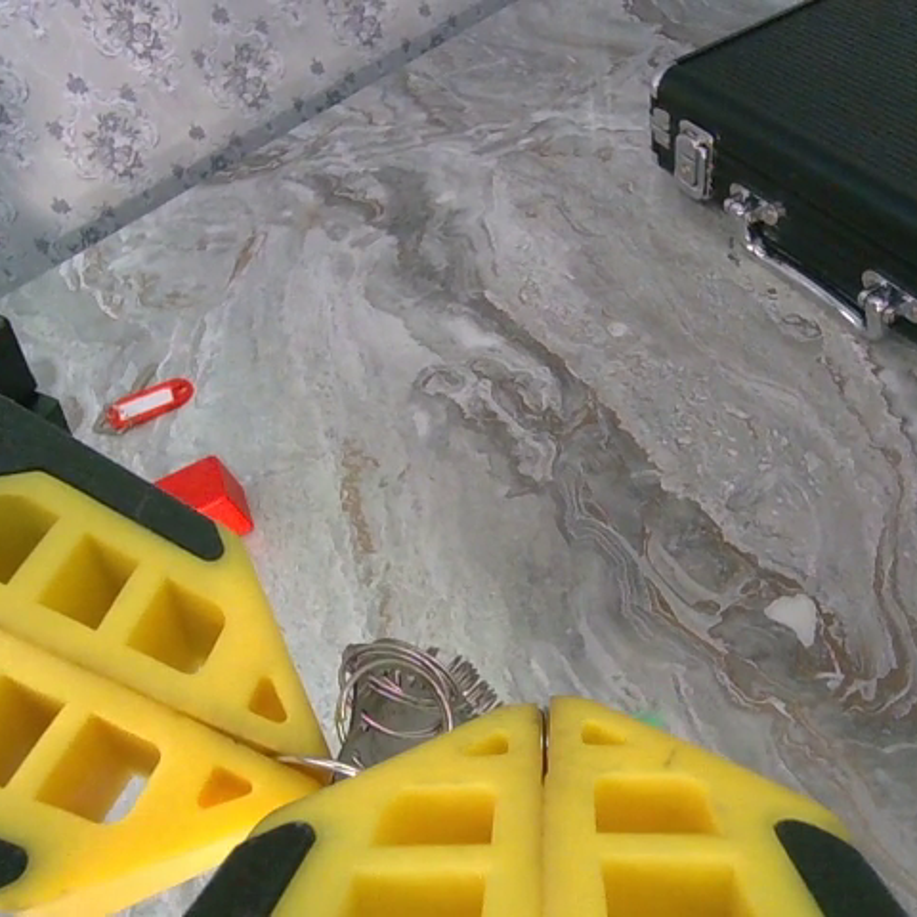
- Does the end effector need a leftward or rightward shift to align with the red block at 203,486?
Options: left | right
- left
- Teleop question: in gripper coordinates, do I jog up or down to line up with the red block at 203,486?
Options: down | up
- down
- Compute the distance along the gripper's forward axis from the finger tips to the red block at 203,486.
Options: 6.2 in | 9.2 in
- 9.2 in
